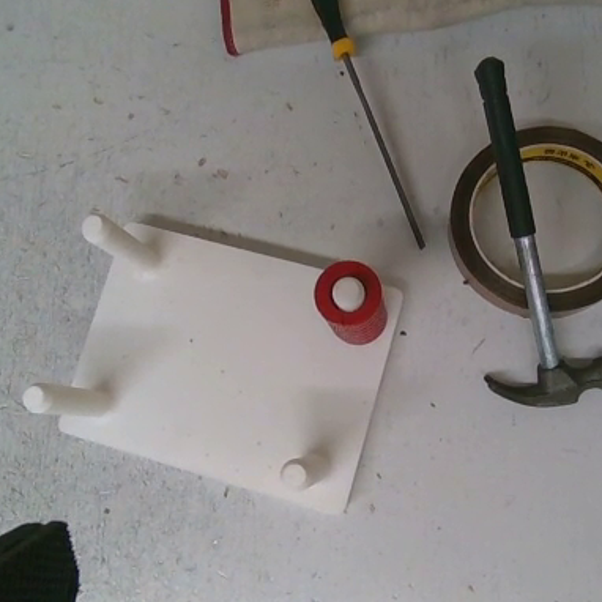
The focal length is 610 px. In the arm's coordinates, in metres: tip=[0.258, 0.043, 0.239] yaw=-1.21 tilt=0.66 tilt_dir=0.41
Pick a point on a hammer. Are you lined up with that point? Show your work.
Hammer: at (525, 252)
Spot straight below the gripper: (379, 479)
Gap right in the picture ≈ 0.071 m
Gap up in the picture ≈ 0.107 m
Picture right, in the arm's axes = (cos(yaw), sin(yaw)) = (cos(-1.21), sin(-1.21)) = (0.353, -0.936)
Picture up, in the arm's axes = (-sin(yaw), cos(yaw)) = (0.936, 0.353)
Move = gap right × picture right + gap up × picture up = 0.071 × (0.353, -0.936) + 0.107 × (0.936, 0.353) = (0.125, -0.029) m
Goal = tip + move = (0.258, 0.043) + (0.125, -0.029) = (0.383, 0.014) m
Distance to move = √(0.125² + (-0.029)²) = 0.128 m
Lined up (within 0.02 m)? 0.128 ≥ 0.02, so no
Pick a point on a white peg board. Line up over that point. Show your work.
White peg board: at (226, 375)
Spot straight below the gripper: (379, 479)
Gap right in the picture ≈ -0.079 m
Gap up in the picture ≈ 0.054 m
Picture right, in the arm's axes = (cos(yaw), sin(yaw)) = (cos(-1.21), sin(-1.21)) = (0.353, -0.936)
Picture up, in the arm's axes = (-sin(yaw), cos(yaw)) = (0.936, 0.353)
Move = gap right × picture right + gap up × picture up = -0.079 × (0.353, -0.936) + 0.054 × (0.936, 0.353) = (0.023, 0.093) m
Goal = tip + move = (0.258, 0.043) + (0.023, 0.093) = (0.281, 0.136) m
Distance to move = √(0.023² + 0.093²) = 0.096 m
Lined up before moving (within 0.02 m)? 0.096 ≥ 0.02, so no
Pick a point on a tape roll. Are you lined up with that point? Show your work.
Tape roll: at (590, 155)
Spot straight below the gripper: (379, 479)
Gap right in the picture ≈ 0.112 m
Gap up in the picture ≈ 0.165 m
Picture right, in the arm's axes = (cos(yaw), sin(yaw)) = (cos(-1.21), sin(-1.21)) = (0.353, -0.936)
Picture up, in the arm's axes = (-sin(yaw), cos(yaw)) = (0.936, 0.353)
Move = gap right × picture right + gap up × picture up = 0.112 × (0.353, -0.936) + 0.165 × (0.936, 0.353) = (0.194, -0.047) m
Goal = tip + move = (0.258, 0.043) + (0.194, -0.047) = (0.452, -0.004) m
Distance to move = √(0.194² + (-0.047)²) = 0.200 m
Lined up (within 0.02 m)? 0.200 ≥ 0.02, so no
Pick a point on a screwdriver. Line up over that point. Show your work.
Screwdriver: at (325, 2)
Spot straight below the gripper: (379, 479)
Gap right in the picture ≈ -0.025 m
Gap up in the picture ≈ 0.256 m
Picture right, in the arm's axes = (cos(yaw), sin(yaw)) = (cos(-1.21), sin(-1.21)) = (0.353, -0.936)
Picture up, in the arm's axes = (-sin(yaw), cos(yaw)) = (0.936, 0.353)
Move = gap right × picture right + gap up × picture up = -0.025 × (0.353, -0.936) + 0.256 × (0.936, 0.353) = (0.231, 0.114) m
Goal = tip + move = (0.258, 0.043) + (0.231, 0.114) = (0.489, 0.157) m
Distance to move = √(0.231² + 0.114²) = 0.258 m
Lined up before moving (within 0.02 m)? 0.258 ≥ 0.02, so no
